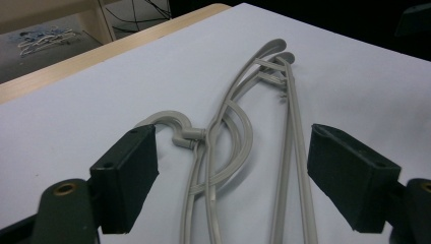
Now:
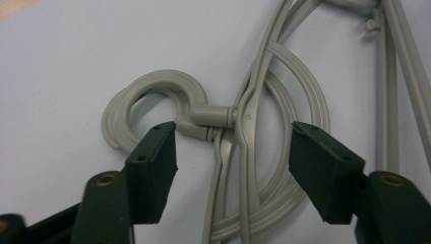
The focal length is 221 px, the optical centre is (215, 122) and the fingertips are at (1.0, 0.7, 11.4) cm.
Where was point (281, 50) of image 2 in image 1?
[232, 104]
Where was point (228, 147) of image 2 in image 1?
[201, 151]
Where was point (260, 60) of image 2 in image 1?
[220, 107]
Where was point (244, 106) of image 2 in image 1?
[210, 128]
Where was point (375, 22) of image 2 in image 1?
[285, 93]
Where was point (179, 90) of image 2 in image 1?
[175, 122]
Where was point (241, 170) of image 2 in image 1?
[207, 161]
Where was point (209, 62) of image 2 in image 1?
[194, 108]
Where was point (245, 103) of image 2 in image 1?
[211, 127]
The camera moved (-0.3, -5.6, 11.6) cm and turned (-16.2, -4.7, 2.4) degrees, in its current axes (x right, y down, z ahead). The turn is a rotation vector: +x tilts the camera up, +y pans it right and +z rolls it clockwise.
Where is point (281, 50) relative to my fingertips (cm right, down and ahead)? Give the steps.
In image 1: (232, 104)
Lens distortion: small
Without the rotation = (232, 104) rotated by (16.2, 4.7, -2.4) degrees = (250, 36)
Parallax in x = 250 - 281 = -31 px
Pixels from centre = 250 - 215 = 35 px
Depth = (focal length · move right - pixels from centre · move ahead) / parallax = (221 · (-0.3) - 35 · 11.6) / (-31) = (-66.3 - 406) / (-31) = -472.3 / (-31) = 15.2 cm
Right of the camera = (x - centre x) · depth / focal length = (281 - 215) · 15.2 / 221 = 4.5 cm
Down from the camera = (y - centre y) · depth / focal length = (50 - 122) · 15.2 / 221 = -5.0 cm
From the fingertips = (right, down, depth) - fingertips = (4.5, -5.0, 15.2) - (1.0, 0.7, 11.4) = (3.5, -5.7, 3.8) cm
Would the fingertips close on that exact spot? no
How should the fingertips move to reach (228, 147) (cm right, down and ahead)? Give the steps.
In image 1: (201, 151)
Lens distortion: small
Without the rotation = (201, 151) rotated by (16.2, 4.7, -2.4) degrees = (219, 88)
Parallax in y = 88 - 147 = -59 px
Pixels from centre = 88 - 122 = -34 px
Depth = (focal length · move down - pixels from centre · move ahead) / parallax = (221 · (-5.6) - (-34) · 11.6) / (-59) = (-1237.6 - (-394.4)) / (-59) = -843.2 / (-59) = 14.3 cm
Right of the camera = (x - centre x) · depth / focal length = (228 - 215) · 14.3 / 221 = 0.8 cm
Down from the camera = (y - centre y) · depth / focal length = (147 - 122) · 14.3 / 221 = 1.6 cm
From the fingertips = (right, down, depth) - fingertips = (0.8, 1.6, 14.3) - (1.0, 0.7, 11.4) = (-0.2, 0.9, 2.9) cm
Would the fingertips close on that exact spot? no
